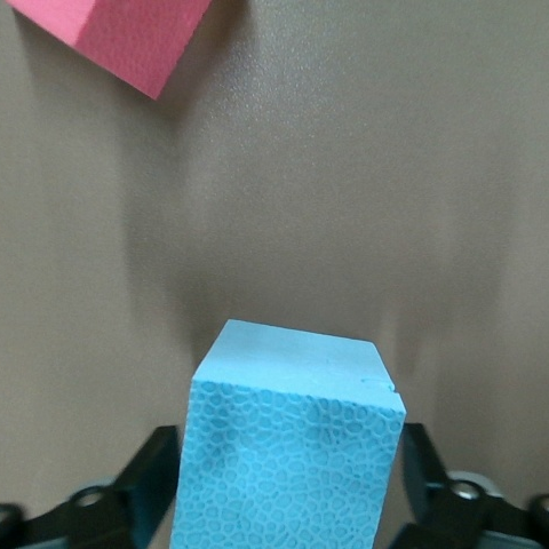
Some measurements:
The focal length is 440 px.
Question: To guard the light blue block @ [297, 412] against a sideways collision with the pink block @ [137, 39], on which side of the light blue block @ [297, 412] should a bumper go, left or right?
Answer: left

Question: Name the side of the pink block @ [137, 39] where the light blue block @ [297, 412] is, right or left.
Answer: right

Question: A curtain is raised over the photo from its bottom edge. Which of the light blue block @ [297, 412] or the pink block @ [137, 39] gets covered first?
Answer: the light blue block

